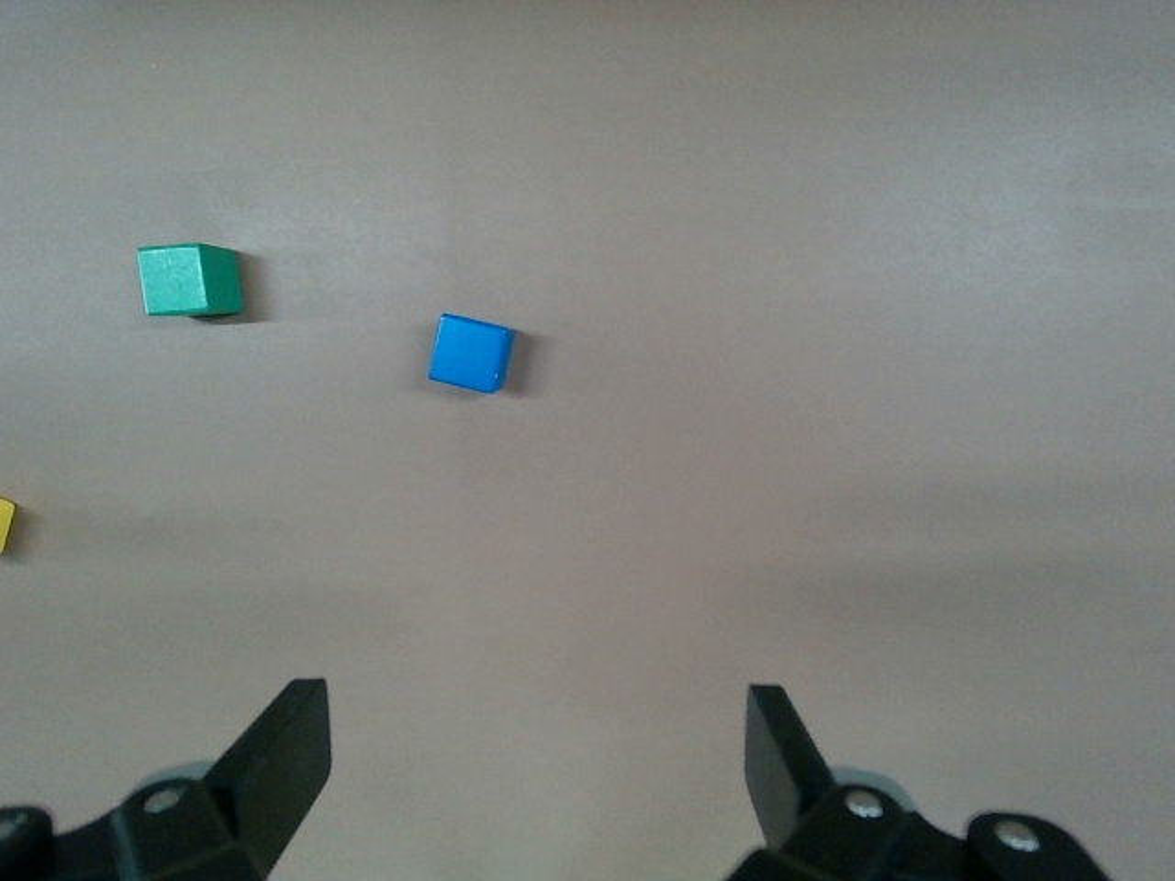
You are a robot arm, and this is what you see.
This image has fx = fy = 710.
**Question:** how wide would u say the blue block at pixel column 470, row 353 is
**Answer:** Roughly 54 mm.

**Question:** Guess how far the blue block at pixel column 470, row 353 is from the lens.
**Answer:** Roughly 517 mm.

